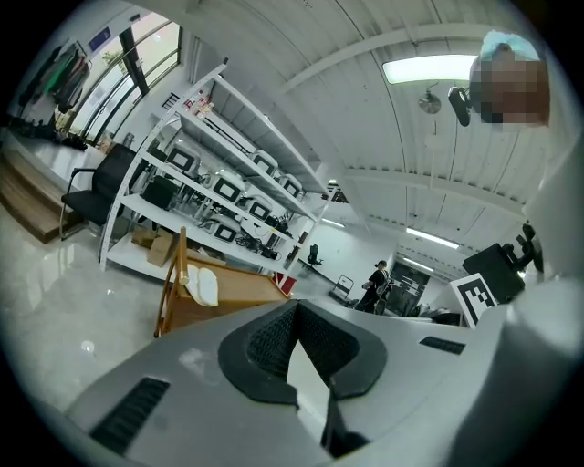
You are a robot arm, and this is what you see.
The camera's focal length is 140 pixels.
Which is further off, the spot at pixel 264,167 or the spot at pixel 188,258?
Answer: the spot at pixel 264,167
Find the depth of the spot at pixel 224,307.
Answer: 0.60 m
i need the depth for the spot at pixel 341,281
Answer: 4.23 m
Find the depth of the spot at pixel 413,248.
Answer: 4.08 m
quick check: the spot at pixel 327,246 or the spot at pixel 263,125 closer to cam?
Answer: the spot at pixel 263,125
